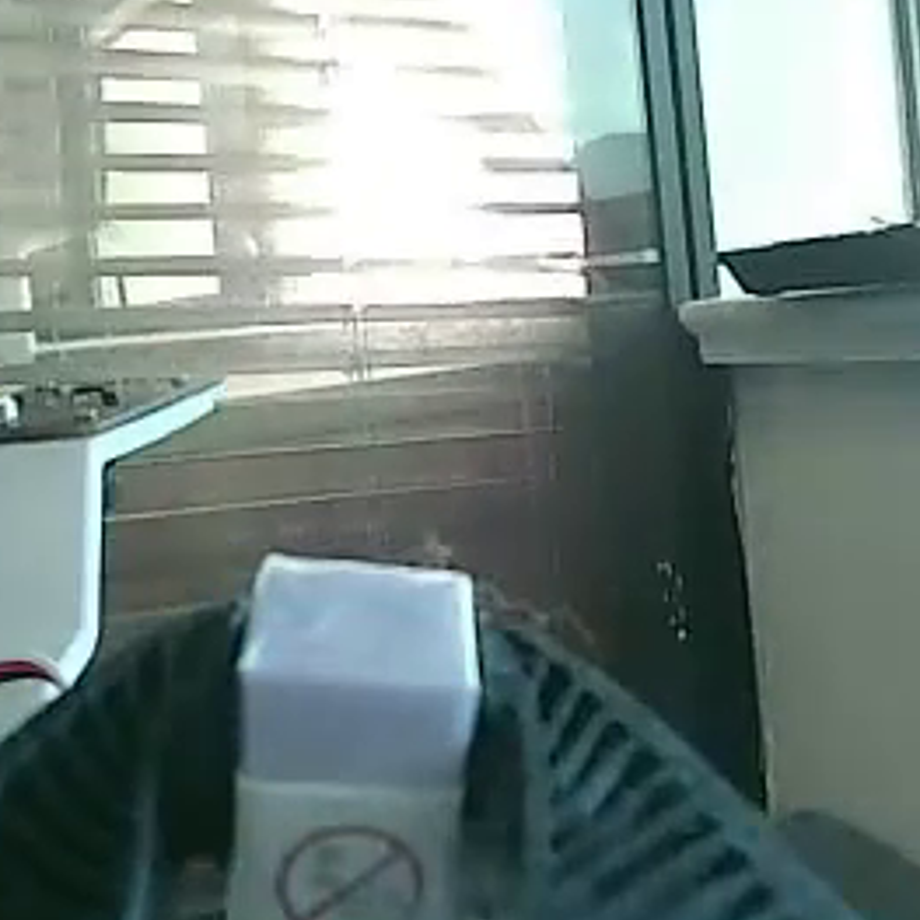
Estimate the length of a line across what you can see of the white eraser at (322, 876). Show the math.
Actual size ≈ 1.6 cm
Opposite edges: (227, 871), (454, 883)
Apparent size = sqrt((454 - 227)^2 + (883 - 871)^2) = 227 px
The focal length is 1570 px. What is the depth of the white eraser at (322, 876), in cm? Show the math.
Depth = focal length * actual size / apparent size = 1570 * 1.6 / 227 = 11.1 cm
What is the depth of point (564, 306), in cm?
80.9
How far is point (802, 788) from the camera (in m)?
0.783
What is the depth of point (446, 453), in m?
0.779
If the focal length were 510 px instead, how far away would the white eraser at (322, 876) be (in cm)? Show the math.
Depth = focal length * actual size / apparent size = 510 * 1.6 / 227 = 3.6 cm
